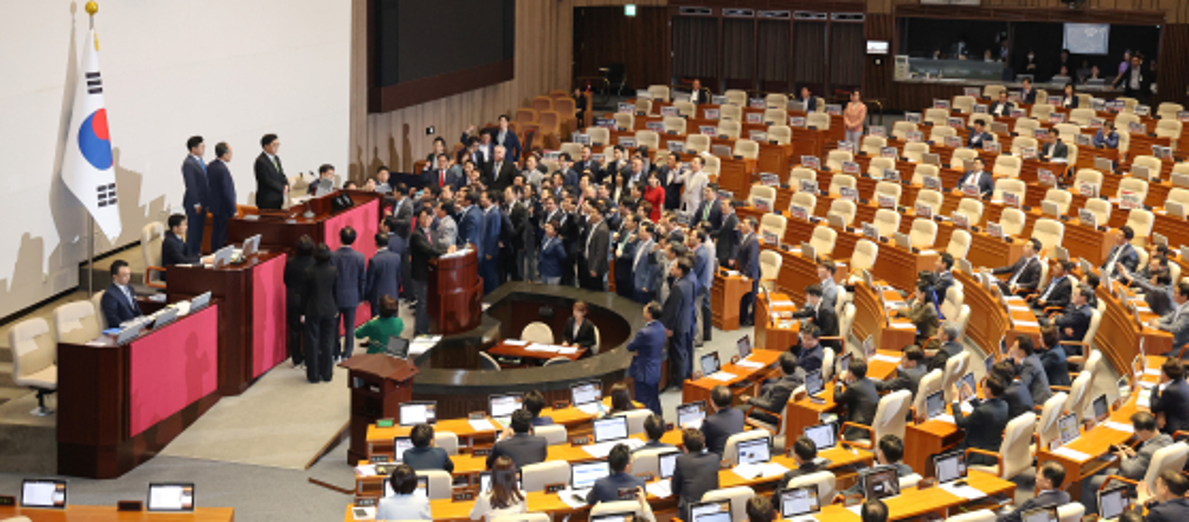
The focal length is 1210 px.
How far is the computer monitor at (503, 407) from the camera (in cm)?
983.2
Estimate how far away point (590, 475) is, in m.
8.016
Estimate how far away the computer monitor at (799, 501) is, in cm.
764.5
